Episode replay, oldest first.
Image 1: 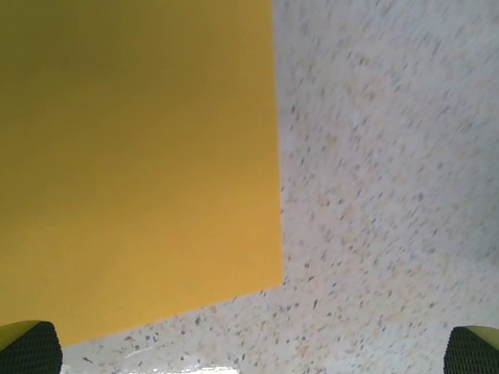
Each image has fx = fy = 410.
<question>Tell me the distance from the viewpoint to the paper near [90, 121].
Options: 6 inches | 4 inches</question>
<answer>6 inches</answer>
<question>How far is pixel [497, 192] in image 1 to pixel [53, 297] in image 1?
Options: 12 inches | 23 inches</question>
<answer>12 inches</answer>
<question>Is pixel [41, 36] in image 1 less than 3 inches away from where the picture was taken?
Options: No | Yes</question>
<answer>No</answer>
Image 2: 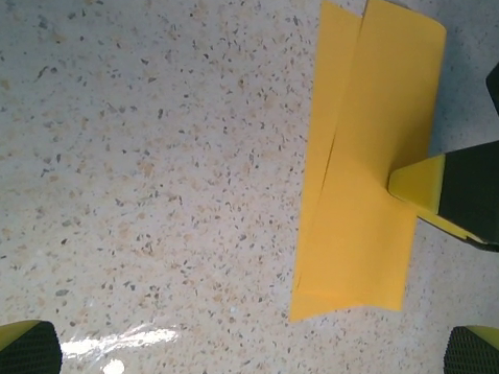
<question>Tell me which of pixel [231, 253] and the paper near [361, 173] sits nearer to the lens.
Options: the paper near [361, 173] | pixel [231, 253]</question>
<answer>pixel [231, 253]</answer>
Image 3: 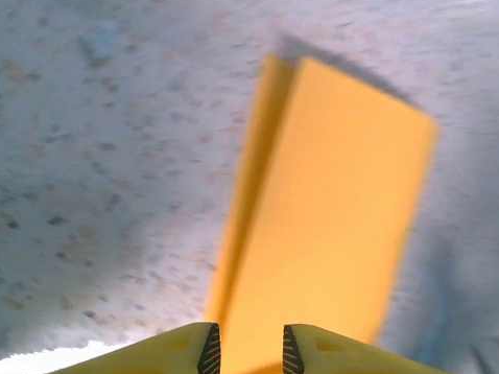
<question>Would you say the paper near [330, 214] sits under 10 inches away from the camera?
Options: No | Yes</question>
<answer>Yes</answer>
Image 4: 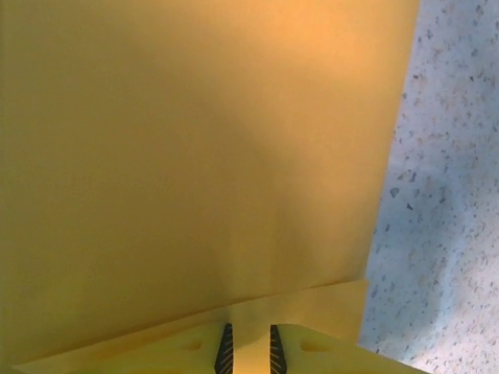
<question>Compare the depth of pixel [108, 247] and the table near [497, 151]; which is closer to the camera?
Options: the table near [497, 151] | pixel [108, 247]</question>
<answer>pixel [108, 247]</answer>
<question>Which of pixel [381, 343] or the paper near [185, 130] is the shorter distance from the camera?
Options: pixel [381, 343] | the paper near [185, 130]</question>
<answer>the paper near [185, 130]</answer>
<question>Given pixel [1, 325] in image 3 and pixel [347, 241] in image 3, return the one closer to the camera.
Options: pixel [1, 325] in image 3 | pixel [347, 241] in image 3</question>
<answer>pixel [1, 325] in image 3</answer>
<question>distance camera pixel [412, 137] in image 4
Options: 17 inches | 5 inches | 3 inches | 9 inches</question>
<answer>5 inches</answer>
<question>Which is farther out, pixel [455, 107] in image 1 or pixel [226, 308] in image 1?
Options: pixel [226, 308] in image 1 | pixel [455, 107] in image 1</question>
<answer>pixel [455, 107] in image 1</answer>
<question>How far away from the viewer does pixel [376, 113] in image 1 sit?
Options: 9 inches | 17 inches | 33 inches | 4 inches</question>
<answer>9 inches</answer>
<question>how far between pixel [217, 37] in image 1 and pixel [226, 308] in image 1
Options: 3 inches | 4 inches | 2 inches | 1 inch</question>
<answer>4 inches</answer>
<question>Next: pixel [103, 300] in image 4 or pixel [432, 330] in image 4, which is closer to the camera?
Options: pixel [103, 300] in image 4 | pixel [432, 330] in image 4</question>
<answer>pixel [103, 300] in image 4</answer>
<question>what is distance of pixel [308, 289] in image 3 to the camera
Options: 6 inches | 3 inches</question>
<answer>6 inches</answer>
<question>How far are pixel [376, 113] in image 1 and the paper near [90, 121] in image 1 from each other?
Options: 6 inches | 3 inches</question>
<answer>6 inches</answer>
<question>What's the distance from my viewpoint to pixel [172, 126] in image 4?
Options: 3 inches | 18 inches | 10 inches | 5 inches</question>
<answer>3 inches</answer>
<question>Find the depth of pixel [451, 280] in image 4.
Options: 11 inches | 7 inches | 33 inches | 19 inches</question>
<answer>7 inches</answer>
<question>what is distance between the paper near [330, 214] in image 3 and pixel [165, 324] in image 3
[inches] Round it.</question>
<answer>3 inches</answer>
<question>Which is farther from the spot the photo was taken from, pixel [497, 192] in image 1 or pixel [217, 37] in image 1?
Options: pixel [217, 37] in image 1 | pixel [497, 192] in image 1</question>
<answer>pixel [497, 192] in image 1</answer>
